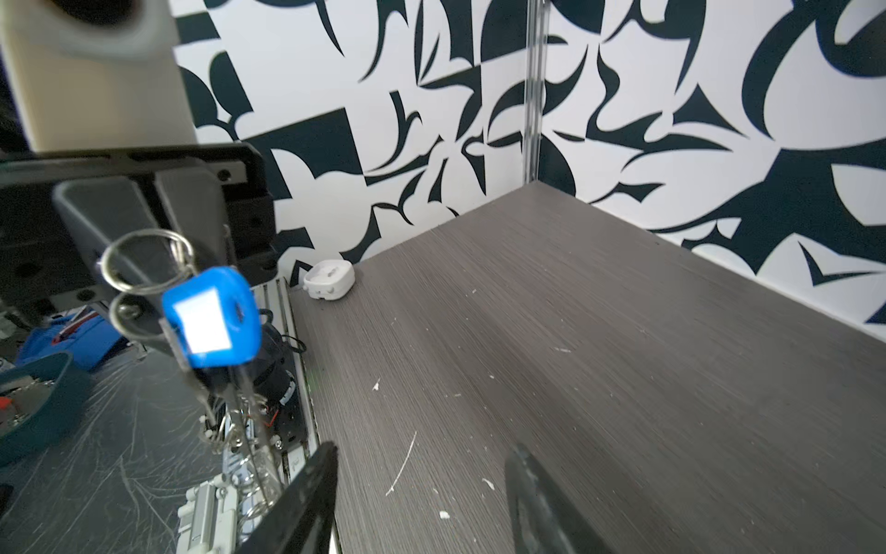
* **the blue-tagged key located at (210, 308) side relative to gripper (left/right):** left
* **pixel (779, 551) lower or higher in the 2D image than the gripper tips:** lower
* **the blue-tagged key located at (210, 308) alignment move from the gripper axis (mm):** 59 to the left, 41 up
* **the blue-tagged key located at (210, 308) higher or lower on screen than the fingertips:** higher
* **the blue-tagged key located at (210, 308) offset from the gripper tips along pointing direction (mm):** 14
